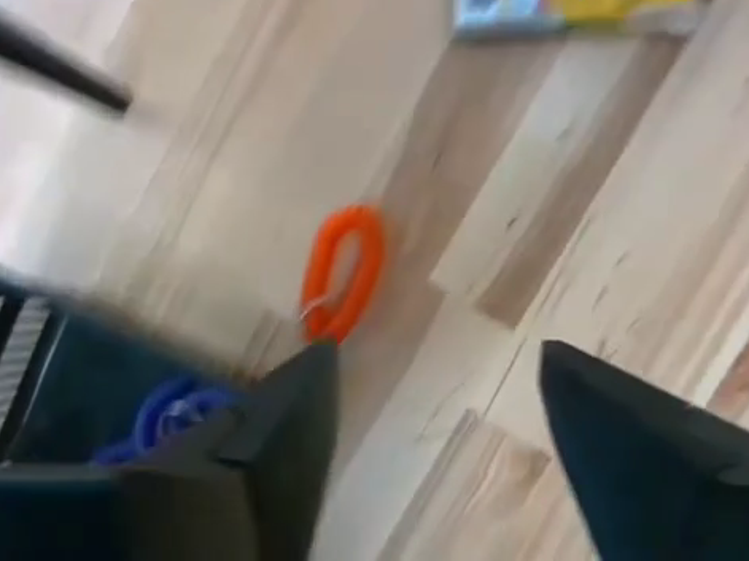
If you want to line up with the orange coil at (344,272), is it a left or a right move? left
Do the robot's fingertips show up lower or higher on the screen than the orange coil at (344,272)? lower
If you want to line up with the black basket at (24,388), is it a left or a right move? left
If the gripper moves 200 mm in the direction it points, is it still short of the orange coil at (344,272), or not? no
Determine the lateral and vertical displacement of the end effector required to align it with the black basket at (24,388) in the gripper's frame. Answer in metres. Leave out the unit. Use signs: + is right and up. -0.181, -0.073
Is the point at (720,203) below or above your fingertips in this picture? above
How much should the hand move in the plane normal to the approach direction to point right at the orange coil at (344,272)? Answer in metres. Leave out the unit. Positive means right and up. -0.031, -0.020
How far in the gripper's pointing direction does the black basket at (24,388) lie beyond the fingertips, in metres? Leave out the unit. 0.108
